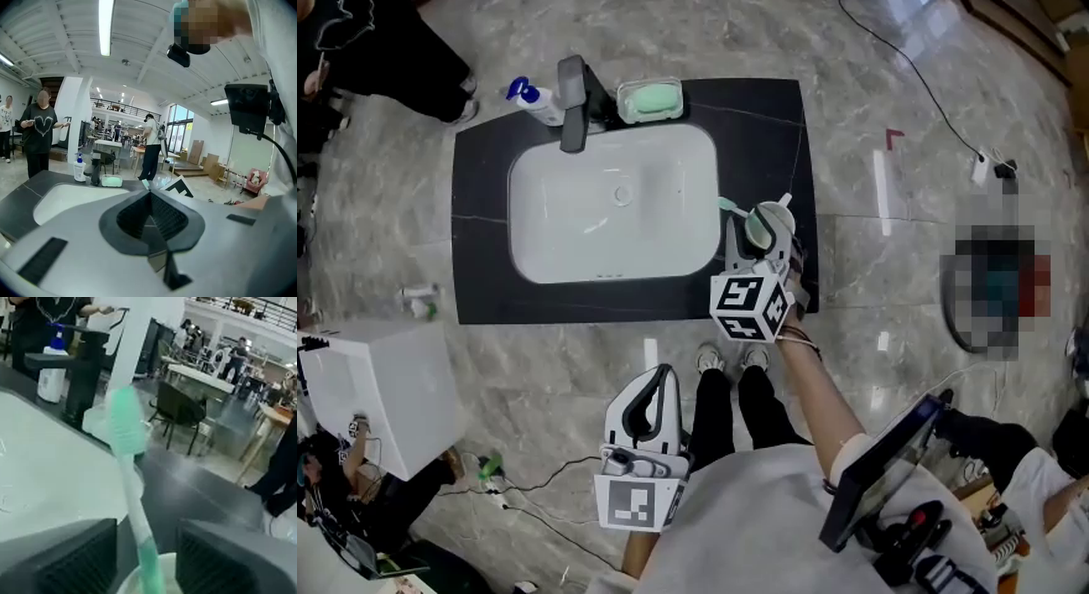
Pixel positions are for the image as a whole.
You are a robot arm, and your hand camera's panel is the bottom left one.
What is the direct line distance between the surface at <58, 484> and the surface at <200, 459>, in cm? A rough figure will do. about 182 centimeters
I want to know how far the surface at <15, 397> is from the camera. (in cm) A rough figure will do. about 40 centimeters
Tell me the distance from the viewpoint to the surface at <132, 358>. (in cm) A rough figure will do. about 236 centimeters
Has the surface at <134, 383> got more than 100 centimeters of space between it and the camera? yes
